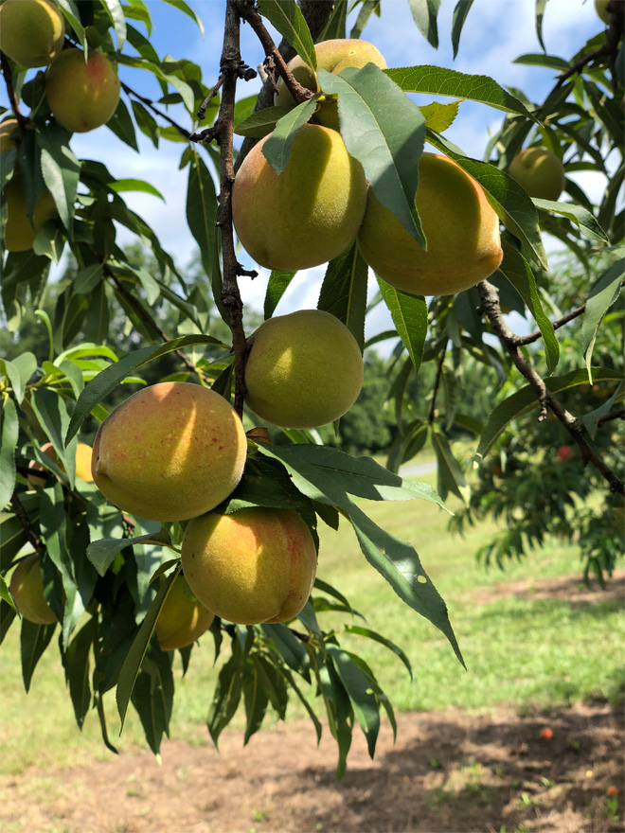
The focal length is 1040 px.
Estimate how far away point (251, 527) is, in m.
0.462
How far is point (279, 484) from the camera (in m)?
0.473
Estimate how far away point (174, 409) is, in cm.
45.2
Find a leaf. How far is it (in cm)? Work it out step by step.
Location: (370, 537)
Edge pixels: (260, 444), (461, 660)
Size in pixels = sqrt((461 - 260)^2 + (660 - 444)^2) = 295 px
True size: about 12.4 cm
Distance = focal length * true size / size in pixels = 1040 * 12.4 / 295 = 43.7 cm
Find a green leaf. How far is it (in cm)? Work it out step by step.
Location: (382, 137)
Edge pixels: (351, 67), (423, 245)
Size in pixels = sqrt((423 - 351)^2 + (245 - 67)^2) = 192 px
True size: about 7.4 cm
Distance = focal length * true size / size in pixels = 1040 * 7.4 / 192 = 40.1 cm
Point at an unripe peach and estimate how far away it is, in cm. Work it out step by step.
Location: (170, 451)
Edge pixels: (93, 476), (242, 429)
Size in pixels = sqrt((242 - 93)^2 + (476 - 429)^2) = 156 px
True size: about 6.8 cm
Distance = focal length * true size / size in pixels = 1040 * 6.8 / 156 = 45.3 cm
